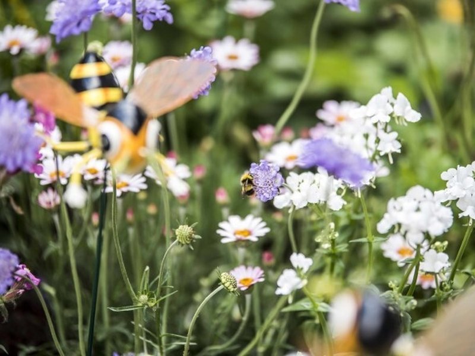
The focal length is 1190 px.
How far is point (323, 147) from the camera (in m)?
0.632
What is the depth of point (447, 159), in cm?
99.8
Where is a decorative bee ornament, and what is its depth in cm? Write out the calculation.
Position in the image: (114, 110)
Edge pixels: (46, 138), (214, 76)
Size in the image = sqrt((214 - 46)**2 + (138 - 76)**2) = 179 px
Actual size ~ 9.1 cm
Depth = focal length * actual size / size in the image = 1190 * 9.1 / 179 = 60.5 cm
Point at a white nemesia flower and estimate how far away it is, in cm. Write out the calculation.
Position in the image: (310, 190)
Edge pixels: (274, 198), (342, 186)
Size in the image = sqrt((342 - 274)**2 + (198 - 186)**2) = 69 px
Actual size ~ 4.2 cm
Depth = focal length * actual size / size in the image = 1190 * 4.2 / 69 = 72.4 cm
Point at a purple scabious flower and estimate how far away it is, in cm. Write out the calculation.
Position in the image: (335, 161)
Edge pixels: (303, 148), (372, 171)
Size in the image = sqrt((372 - 303)**2 + (171 - 148)**2) = 73 px
Actual size ~ 3.9 cm
Depth = focal length * actual size / size in the image = 1190 * 3.9 / 73 = 63.6 cm
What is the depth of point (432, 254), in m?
0.702
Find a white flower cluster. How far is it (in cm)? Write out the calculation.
Position in the image: (367, 126)
Edge pixels: (310, 130), (420, 117)
Size in the image = sqrt((420 - 310)**2 + (130 - 117)**2) = 111 px
Actual size ~ 7.0 cm
Depth = focal length * actual size / size in the image = 1190 * 7.0 / 111 = 75.0 cm
